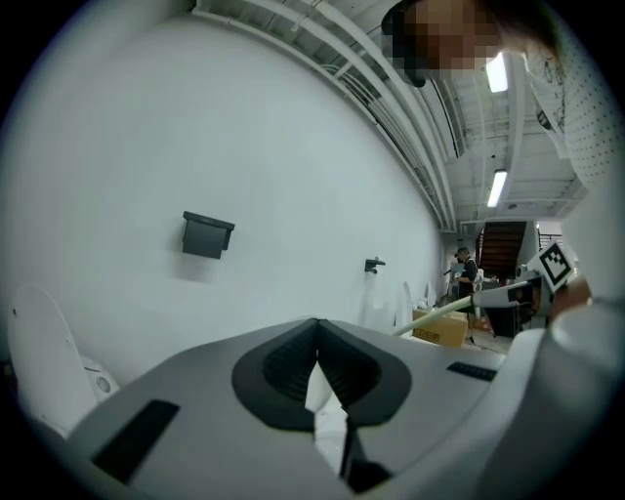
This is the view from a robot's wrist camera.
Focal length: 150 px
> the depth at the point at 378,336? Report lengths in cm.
7.4 centimeters
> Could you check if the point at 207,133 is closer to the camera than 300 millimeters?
No
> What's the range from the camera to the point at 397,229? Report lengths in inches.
59.5 inches
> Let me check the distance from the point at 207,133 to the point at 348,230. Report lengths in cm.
94.5 centimeters
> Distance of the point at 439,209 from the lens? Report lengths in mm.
2740 millimeters
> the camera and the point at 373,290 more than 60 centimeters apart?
Yes
